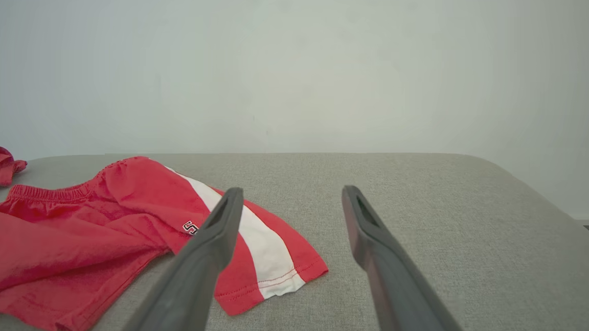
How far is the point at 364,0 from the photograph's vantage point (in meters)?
0.55

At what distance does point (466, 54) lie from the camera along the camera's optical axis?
56.0cm

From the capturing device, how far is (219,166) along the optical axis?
17.95 inches

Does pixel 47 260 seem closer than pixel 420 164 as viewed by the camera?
Yes

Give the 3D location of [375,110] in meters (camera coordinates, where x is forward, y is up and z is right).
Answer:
(0.626, 0.135, 0.200)

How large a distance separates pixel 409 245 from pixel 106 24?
0.80 meters

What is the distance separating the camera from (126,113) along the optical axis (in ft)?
2.32

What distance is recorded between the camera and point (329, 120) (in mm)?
649

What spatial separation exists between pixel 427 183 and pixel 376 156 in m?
0.13

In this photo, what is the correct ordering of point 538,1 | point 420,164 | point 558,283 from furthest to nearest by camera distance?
point 538,1
point 420,164
point 558,283

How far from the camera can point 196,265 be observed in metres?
0.07

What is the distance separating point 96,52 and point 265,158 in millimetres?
544

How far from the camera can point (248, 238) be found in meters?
0.24

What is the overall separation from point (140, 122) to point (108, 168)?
431 mm

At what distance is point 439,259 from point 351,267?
9.3 cm

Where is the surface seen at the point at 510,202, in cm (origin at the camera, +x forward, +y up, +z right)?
(33.2, -5.1, 30.1)

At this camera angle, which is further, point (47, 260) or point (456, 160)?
point (456, 160)

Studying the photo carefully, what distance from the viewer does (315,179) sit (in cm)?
39.3

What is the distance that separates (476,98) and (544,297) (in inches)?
20.38

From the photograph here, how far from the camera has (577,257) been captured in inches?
9.42

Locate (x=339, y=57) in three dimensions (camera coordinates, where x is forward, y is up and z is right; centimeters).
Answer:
(59.4, 24.6, 10.3)

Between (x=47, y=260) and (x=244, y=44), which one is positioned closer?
(x=47, y=260)

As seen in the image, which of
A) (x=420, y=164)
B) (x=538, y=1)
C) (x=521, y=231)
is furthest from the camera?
(x=538, y=1)
